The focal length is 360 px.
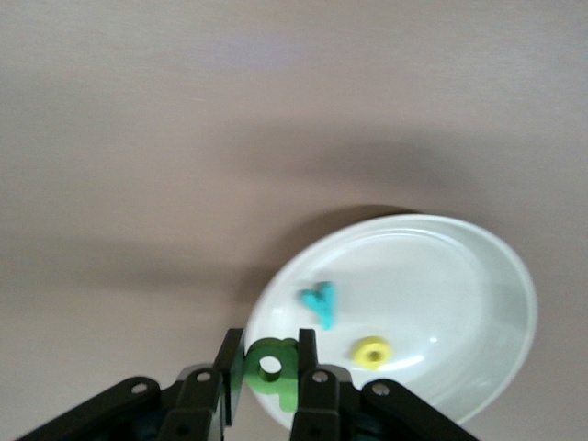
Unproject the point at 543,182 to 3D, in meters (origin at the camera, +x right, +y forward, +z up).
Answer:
(0.165, 0.235, 0.026)

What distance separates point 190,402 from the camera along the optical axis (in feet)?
0.345

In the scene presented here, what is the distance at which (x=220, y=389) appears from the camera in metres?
0.114

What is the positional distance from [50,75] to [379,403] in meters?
0.219

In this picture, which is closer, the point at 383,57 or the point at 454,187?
the point at 383,57

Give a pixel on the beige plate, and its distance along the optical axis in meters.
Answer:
(478,357), 0.272 meters

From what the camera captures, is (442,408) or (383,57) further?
(442,408)

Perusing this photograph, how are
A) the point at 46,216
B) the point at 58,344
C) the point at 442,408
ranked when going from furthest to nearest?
the point at 442,408
the point at 58,344
the point at 46,216

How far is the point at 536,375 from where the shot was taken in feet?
0.989

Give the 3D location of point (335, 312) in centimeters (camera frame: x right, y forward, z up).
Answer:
(2.8, 25.2, -6.4)

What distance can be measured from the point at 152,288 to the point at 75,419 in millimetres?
148

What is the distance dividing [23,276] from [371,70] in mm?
252

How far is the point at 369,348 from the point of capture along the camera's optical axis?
0.858ft

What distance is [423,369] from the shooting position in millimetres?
281

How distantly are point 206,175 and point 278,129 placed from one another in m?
0.052

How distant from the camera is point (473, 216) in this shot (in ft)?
0.787

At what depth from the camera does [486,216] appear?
0.241m

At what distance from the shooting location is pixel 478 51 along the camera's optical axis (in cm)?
20.1
